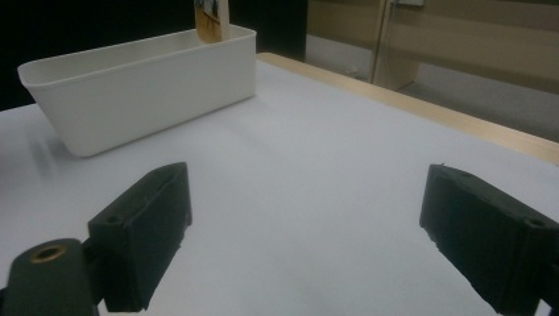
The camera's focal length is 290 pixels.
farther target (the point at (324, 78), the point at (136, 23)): the point at (136, 23)
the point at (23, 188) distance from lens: 29 cm
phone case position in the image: not in this picture
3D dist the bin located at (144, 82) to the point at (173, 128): 7 cm
